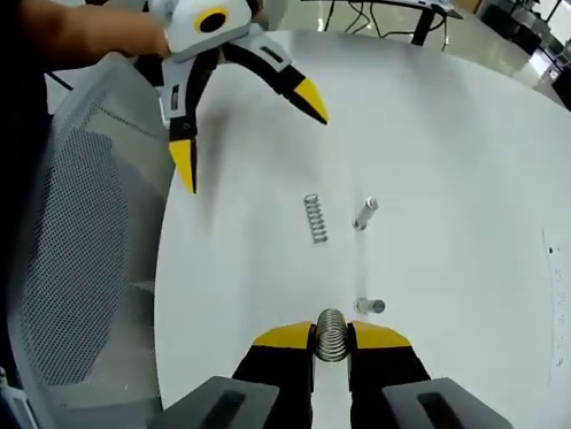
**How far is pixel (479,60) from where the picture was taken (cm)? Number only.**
152.1

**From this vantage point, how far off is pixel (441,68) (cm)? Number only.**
37.3

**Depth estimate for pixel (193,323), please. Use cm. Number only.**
22.9

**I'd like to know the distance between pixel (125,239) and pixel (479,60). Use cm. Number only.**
295.8

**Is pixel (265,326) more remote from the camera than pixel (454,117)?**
No

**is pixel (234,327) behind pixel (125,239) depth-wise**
No

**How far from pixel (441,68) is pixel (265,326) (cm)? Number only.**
56.6

